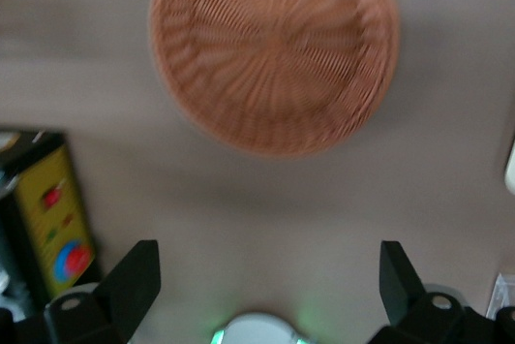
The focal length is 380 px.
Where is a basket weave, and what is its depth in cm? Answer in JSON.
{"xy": [273, 12], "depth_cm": 46.8}
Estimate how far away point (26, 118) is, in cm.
58.5
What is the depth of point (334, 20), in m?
0.461
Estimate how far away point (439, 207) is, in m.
0.562
